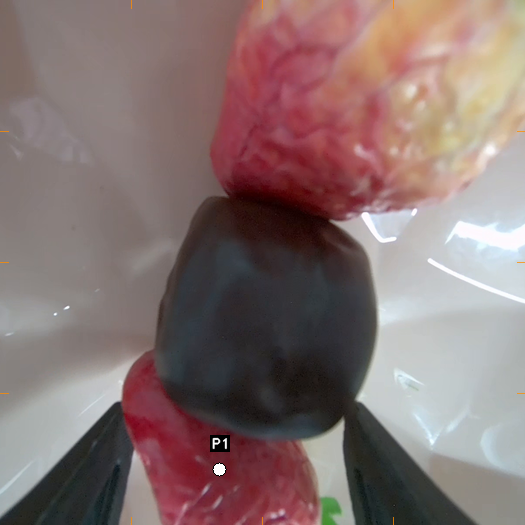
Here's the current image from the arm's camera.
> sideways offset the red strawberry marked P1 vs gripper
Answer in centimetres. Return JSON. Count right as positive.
{"right_cm": -0.3}
